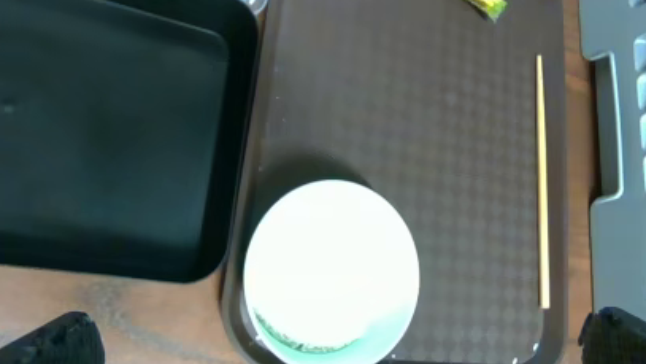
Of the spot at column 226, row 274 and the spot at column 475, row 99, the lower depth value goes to the spot at column 226, row 274.
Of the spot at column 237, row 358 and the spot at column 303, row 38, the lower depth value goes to the spot at column 237, row 358.
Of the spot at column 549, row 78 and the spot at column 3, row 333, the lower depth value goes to the spot at column 3, row 333.
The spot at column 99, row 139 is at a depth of 32.5 cm.
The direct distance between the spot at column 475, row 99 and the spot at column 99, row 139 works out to 30.9 cm.
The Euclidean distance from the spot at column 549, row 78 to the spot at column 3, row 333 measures 48.8 cm.
